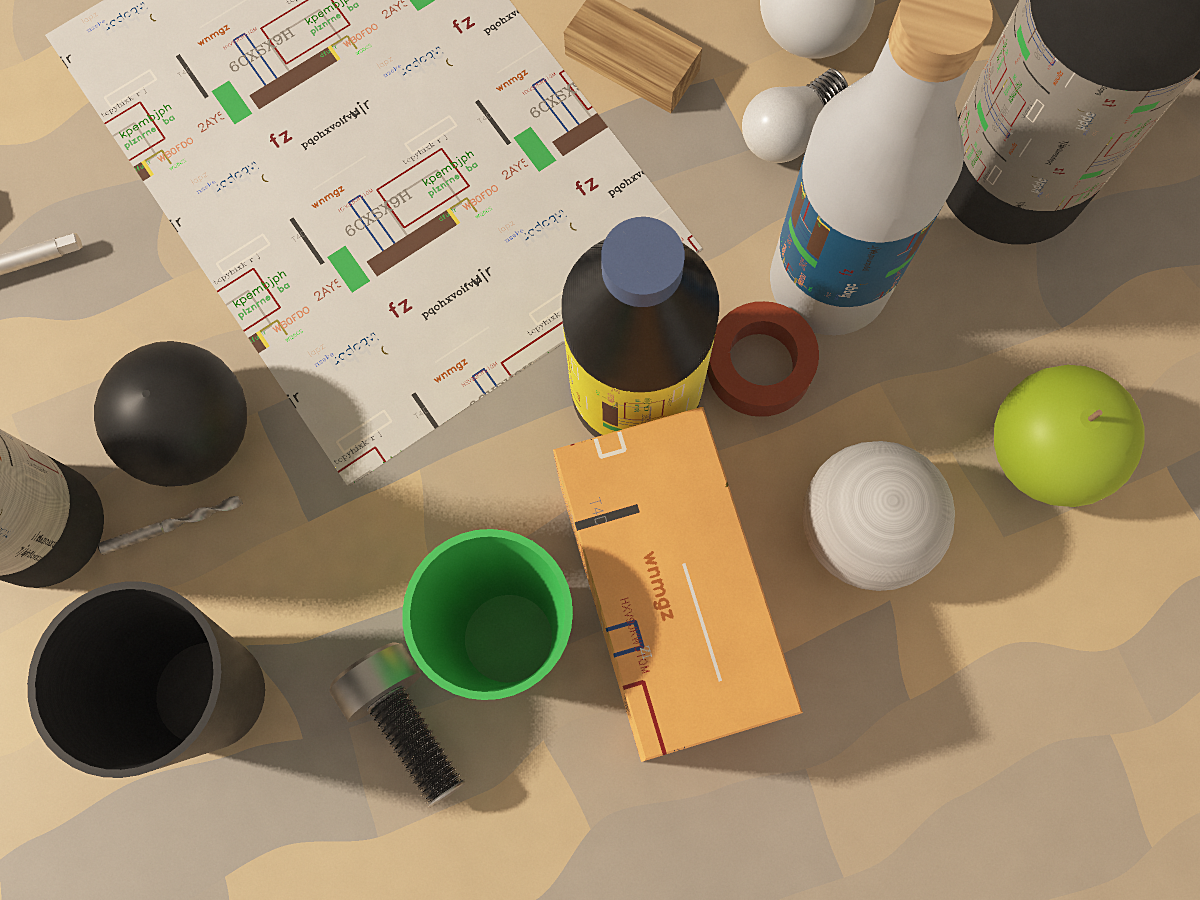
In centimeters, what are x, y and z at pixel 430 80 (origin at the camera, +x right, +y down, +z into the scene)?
(-8.8, -19.1, 66.8)

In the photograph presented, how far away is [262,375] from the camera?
63.1 cm

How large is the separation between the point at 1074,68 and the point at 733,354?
20.4cm

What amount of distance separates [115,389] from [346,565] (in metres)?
0.130

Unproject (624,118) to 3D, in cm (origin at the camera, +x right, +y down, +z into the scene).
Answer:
(1.3, -17.0, 66.2)

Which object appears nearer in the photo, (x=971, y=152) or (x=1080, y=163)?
(x=1080, y=163)

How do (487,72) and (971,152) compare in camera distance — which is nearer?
(971,152)

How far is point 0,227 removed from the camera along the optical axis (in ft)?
2.139

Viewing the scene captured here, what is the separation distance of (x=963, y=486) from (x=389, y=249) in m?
0.304

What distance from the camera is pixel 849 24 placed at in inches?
24.71

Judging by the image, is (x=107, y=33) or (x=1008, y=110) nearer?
(x=1008, y=110)

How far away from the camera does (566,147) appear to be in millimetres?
658

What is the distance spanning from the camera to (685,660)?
521 millimetres

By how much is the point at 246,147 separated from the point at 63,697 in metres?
0.295

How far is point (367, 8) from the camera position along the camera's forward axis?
67.9 centimetres

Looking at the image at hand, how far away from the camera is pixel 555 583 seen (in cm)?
51.2

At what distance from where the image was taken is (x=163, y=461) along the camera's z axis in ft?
1.861

